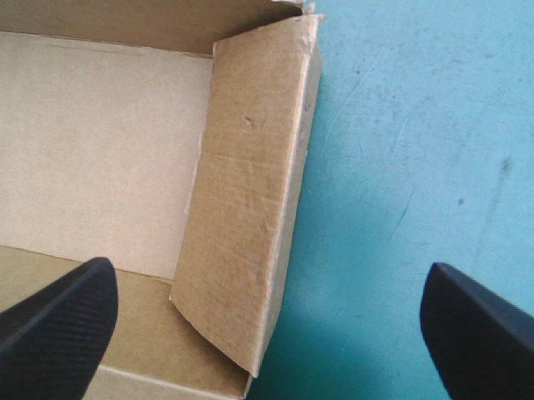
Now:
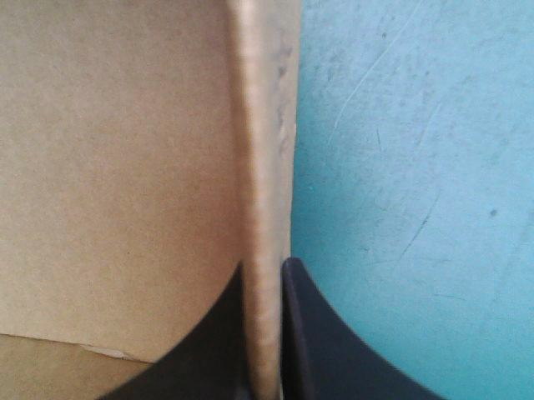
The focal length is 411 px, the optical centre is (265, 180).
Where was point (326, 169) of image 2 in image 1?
[322, 175]
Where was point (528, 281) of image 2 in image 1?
[497, 259]
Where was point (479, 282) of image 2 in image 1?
[455, 262]
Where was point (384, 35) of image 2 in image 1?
[358, 72]
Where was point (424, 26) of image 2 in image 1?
[387, 62]
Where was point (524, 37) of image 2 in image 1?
[466, 63]
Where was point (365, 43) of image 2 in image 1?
[344, 78]
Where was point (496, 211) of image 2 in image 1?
[462, 200]
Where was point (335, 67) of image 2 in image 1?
[323, 97]
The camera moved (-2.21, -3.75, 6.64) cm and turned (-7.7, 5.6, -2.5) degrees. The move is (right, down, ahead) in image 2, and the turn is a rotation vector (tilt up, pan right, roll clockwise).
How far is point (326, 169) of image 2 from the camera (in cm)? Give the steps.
Match in image 1: (322, 175)
Lens distortion: small
Without the rotation = (322, 175) rotated by (7.7, -5.6, 2.5) degrees = (283, 121)
Parallax in y = 121 - 169 = -48 px
Pixels from centre = 121 - 180 = -59 px
Depth = (focal length * move down - pixels from centre * move ahead) / parallax = (411 * (-3.75) - (-59) * 6.64) / (-48) = (-1541.25 - (-391.76)) / (-48) = -1149.49 / (-48) = 23.9 cm
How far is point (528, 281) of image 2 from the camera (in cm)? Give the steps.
Match in image 1: (497, 259)
Lens distortion: small
Without the rotation = (497, 259) rotated by (7.7, -5.6, 2.5) degrees = (441, 209)
Parallax in x = 441 - 528 = -87 px
Pixels from centre = 441 - 265 = 176 px
Depth = (focal length * move right - pixels from centre * move ahead) / parallax = (411 * (-2.21) - 176 * 6.64) / (-87) = (-908.31 - 1168.64) / (-87) = -2076.95 / (-87) = 23.9 cm
